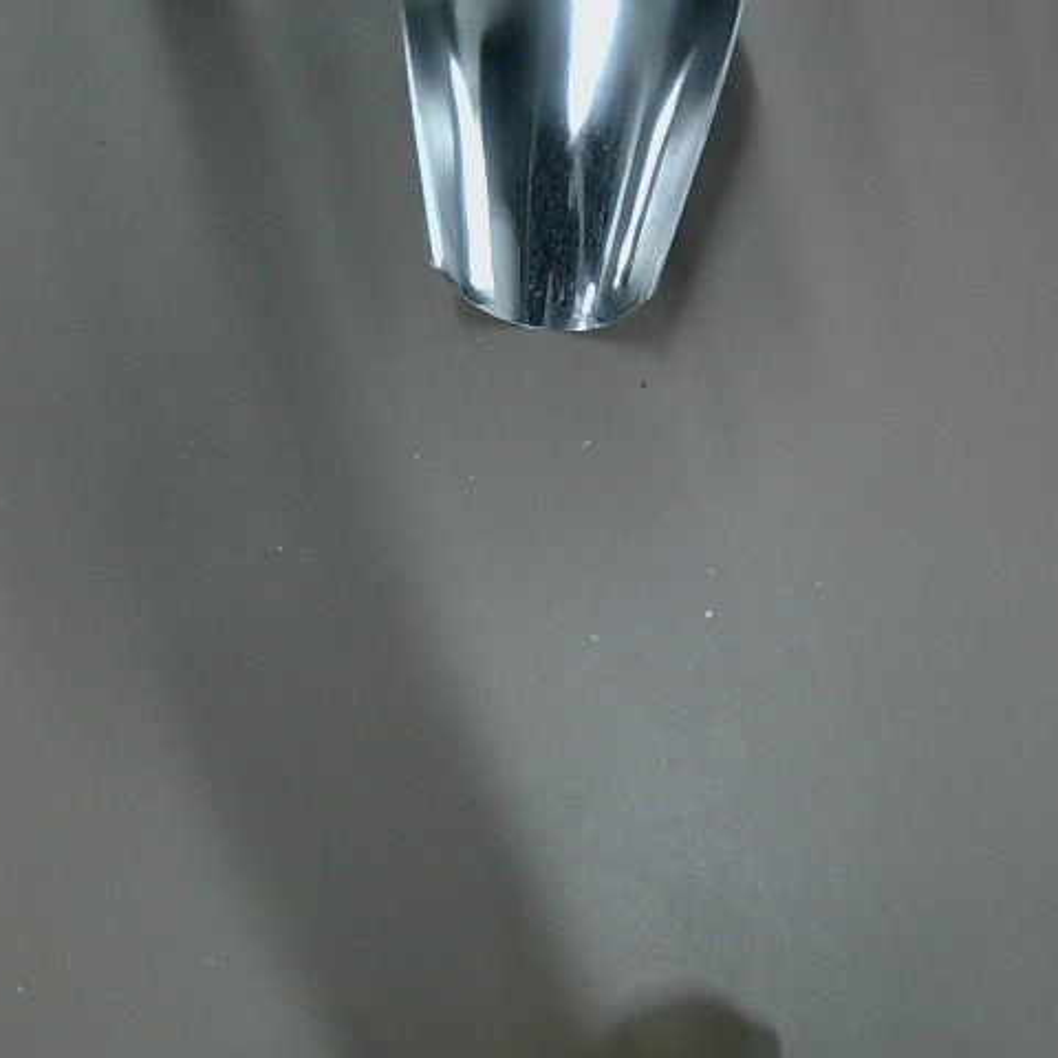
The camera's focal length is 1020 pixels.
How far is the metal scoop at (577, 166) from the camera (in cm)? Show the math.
True size ≈ 8.4 cm
Endpoints: (417, 166), (699, 166)
Size in the image = 699 - 417 = 282 px
Distance from the camera = focal length × true size / size in the image = 1020 × 8.4 / 282 = 30.4 cm
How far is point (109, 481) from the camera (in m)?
0.33
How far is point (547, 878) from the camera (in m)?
0.35
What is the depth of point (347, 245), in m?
0.33
